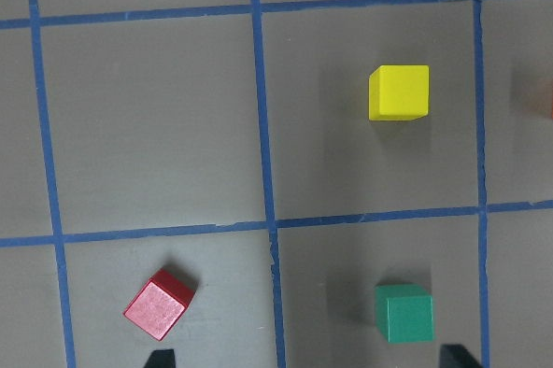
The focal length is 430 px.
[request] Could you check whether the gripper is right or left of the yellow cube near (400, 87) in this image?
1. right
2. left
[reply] 2
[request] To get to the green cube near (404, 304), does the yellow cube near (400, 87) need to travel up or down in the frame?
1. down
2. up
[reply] 1
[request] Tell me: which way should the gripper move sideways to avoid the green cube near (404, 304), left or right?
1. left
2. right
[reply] 1
